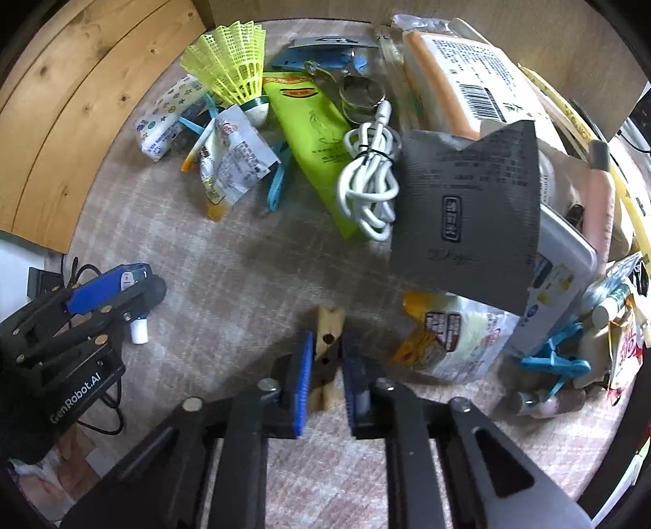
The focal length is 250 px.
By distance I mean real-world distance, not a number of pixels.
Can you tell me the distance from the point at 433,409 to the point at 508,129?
103 mm

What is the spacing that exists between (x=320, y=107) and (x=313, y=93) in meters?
0.02

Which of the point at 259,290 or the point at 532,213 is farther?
the point at 259,290

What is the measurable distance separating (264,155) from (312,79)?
0.08 m

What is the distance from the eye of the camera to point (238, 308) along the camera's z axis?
0.12 m

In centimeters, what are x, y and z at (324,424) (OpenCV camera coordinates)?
(-0.1, 7.9, 11.2)

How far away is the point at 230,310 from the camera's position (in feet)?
0.41

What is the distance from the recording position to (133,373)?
0.13m

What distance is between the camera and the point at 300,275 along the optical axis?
12.3cm

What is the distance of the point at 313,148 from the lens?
0.400 feet

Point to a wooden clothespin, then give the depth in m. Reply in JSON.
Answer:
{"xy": [326, 350], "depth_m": 0.114}

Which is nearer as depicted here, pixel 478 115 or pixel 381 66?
pixel 478 115

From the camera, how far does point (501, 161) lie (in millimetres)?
68

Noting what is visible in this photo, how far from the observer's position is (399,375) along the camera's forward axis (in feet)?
0.39

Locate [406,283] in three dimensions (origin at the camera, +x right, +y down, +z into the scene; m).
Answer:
(0.039, 0.006, 0.118)

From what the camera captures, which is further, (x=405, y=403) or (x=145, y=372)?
(x=145, y=372)

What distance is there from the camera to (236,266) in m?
0.13
